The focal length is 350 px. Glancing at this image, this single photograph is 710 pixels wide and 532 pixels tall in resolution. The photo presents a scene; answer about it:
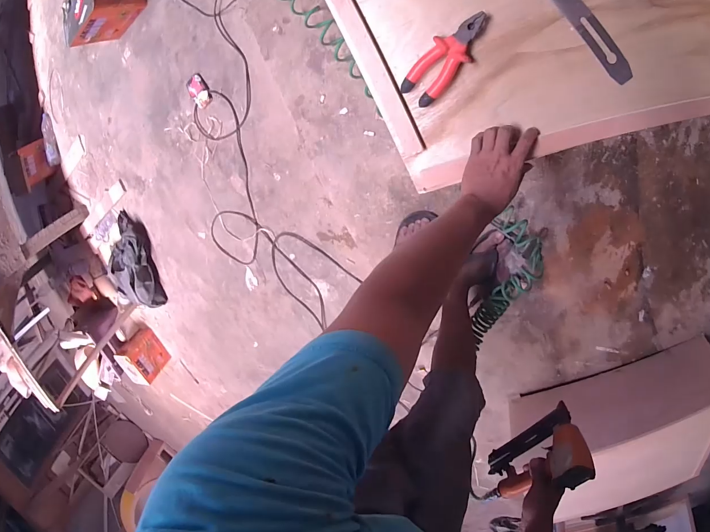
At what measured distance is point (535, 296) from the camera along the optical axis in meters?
0.94

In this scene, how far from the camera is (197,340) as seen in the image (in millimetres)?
1632

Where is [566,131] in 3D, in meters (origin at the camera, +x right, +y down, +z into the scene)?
(0.313, -0.206, 0.430)

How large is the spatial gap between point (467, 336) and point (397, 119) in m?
0.50

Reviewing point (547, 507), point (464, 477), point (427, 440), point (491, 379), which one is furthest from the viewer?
point (491, 379)

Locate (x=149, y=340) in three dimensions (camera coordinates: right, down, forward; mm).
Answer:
(-1135, 405, 1642)

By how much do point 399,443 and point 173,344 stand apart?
5.142 feet

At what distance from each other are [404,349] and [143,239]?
1414mm

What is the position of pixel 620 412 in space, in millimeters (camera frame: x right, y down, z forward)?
(1055, 629, 1035)

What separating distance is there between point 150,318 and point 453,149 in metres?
1.78

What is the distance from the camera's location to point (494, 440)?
1319mm

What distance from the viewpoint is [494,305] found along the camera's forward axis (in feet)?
2.88

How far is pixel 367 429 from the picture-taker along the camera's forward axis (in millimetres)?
210

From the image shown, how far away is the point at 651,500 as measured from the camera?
1298mm

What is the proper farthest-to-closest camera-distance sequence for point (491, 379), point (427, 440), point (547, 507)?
point (491, 379), point (427, 440), point (547, 507)

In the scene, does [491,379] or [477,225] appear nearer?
[477,225]

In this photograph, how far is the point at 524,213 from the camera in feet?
2.73

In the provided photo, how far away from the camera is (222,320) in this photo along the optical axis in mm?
1474

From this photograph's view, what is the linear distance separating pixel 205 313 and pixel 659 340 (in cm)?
183.9

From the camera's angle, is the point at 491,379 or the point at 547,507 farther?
the point at 491,379

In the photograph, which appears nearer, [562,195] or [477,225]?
[477,225]

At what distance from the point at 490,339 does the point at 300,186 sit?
30.52 inches

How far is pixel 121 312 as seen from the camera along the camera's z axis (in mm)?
1596
